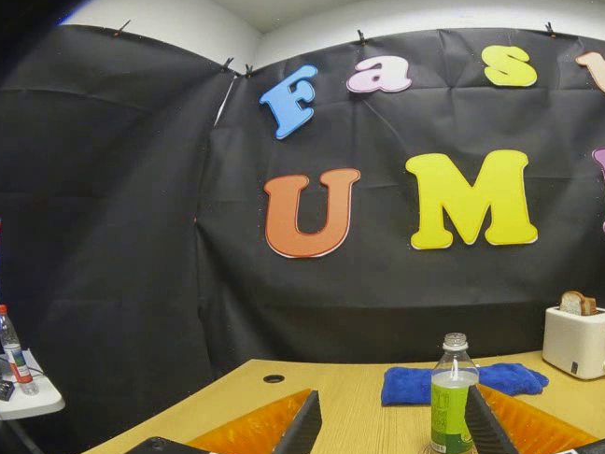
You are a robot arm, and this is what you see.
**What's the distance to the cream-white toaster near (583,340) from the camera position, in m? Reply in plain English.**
The cream-white toaster near (583,340) is at a depth of 0.319 meters.

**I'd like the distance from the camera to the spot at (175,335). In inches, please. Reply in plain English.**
The camera is separated from the spot at (175,335) by 29.3 inches.

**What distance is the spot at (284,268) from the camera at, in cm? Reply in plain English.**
The z-distance from the camera to the spot at (284,268) is 78.1 centimeters.

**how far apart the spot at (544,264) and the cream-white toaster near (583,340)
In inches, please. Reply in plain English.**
The direct distance between the spot at (544,264) and the cream-white toaster near (583,340) works out to 10.1 inches.

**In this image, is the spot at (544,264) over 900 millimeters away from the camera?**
No.

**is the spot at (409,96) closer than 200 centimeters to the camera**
Yes.

